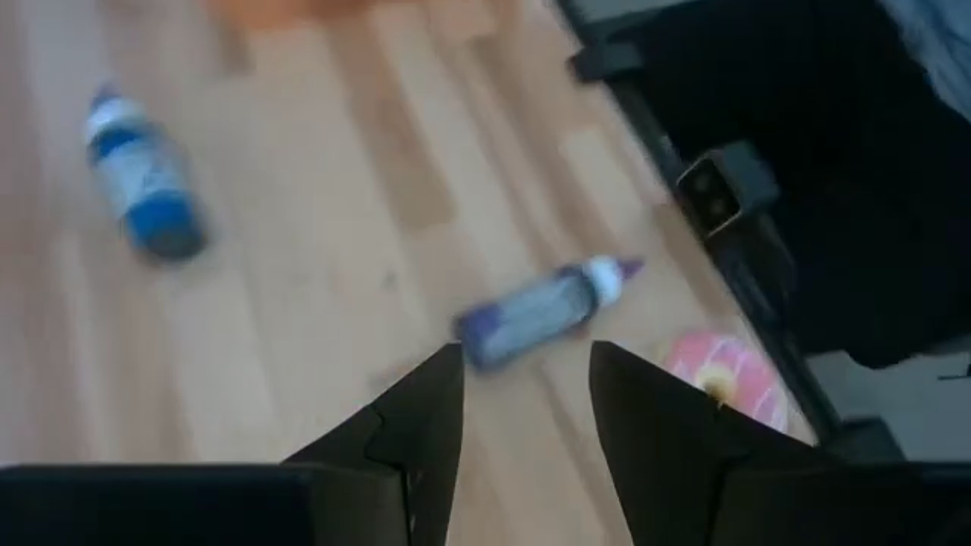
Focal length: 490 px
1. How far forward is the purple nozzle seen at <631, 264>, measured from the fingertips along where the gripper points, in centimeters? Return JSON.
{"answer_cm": 18.5}
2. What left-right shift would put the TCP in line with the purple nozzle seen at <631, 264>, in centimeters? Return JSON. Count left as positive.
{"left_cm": -7.6}
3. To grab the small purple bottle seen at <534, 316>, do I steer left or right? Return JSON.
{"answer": "right"}
